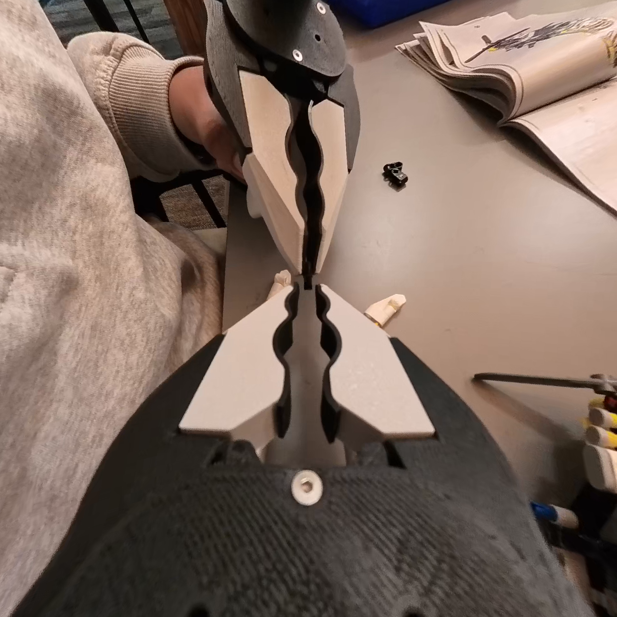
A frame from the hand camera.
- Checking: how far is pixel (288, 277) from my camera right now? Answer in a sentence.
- From the lens, pixel (288, 277) is about 19.2 centimeters away.
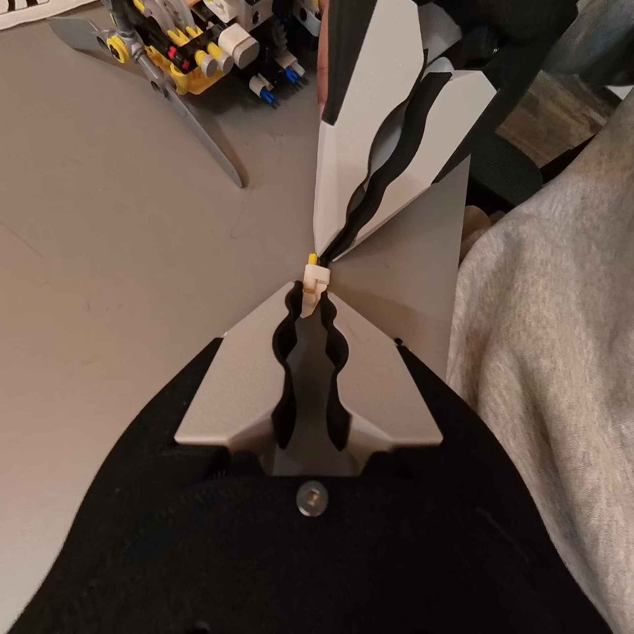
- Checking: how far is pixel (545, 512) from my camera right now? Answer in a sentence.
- From the lens, pixel (545, 512) is about 14.1 centimeters away.
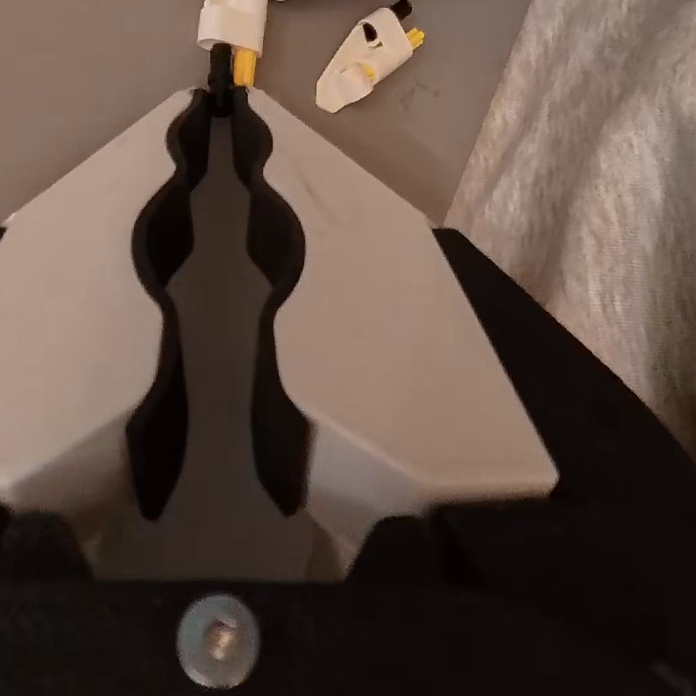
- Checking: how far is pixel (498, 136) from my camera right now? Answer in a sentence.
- From the lens, pixel (498, 136) is about 21.0 centimeters away.
